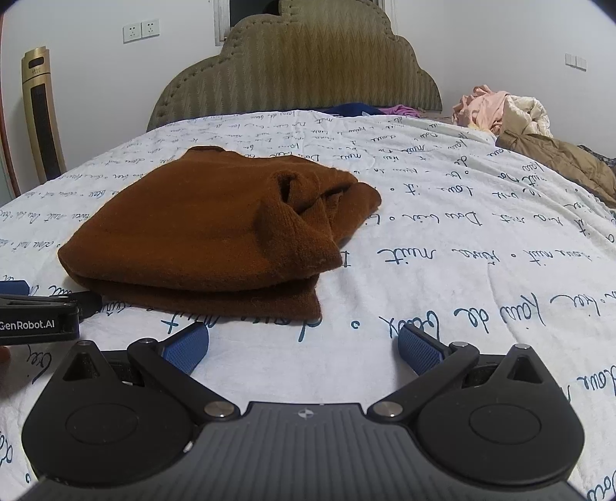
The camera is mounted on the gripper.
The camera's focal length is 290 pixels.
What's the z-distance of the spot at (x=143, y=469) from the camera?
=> About 3 centimeters.
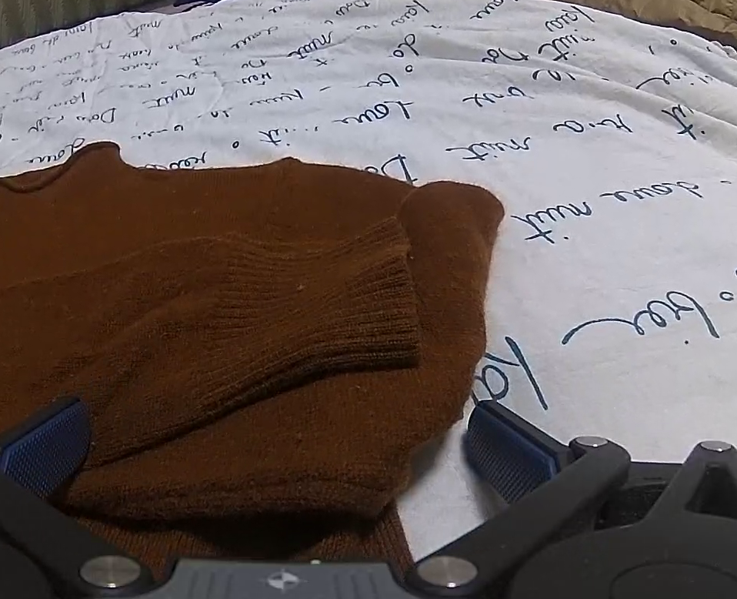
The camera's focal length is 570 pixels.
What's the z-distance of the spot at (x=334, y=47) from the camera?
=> About 45 centimeters.
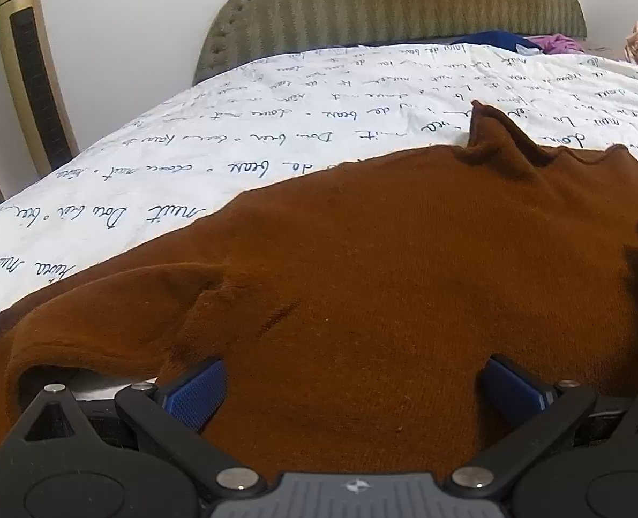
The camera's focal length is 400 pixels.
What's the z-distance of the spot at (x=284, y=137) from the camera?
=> About 37 centimeters.
